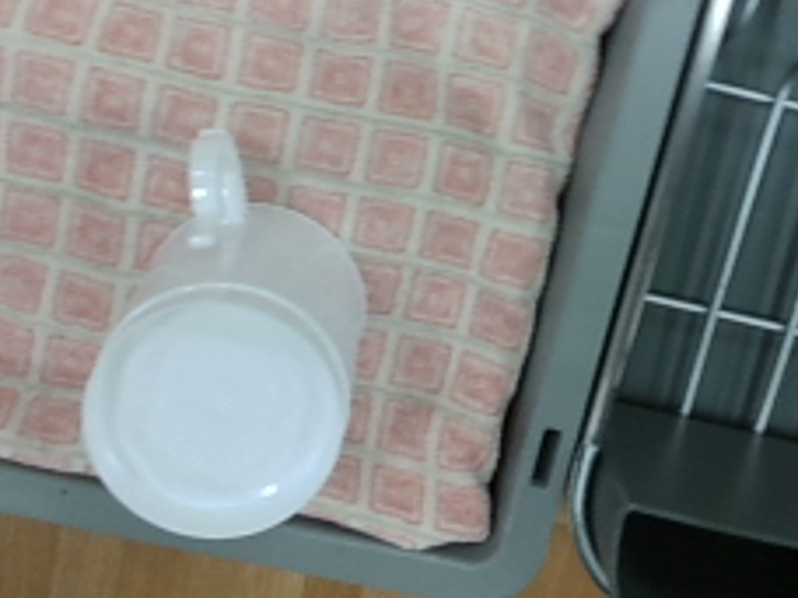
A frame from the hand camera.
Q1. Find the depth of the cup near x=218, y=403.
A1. 276 mm

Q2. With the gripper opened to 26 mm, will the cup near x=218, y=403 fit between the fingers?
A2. No

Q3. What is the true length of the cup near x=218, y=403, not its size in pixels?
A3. 101 mm

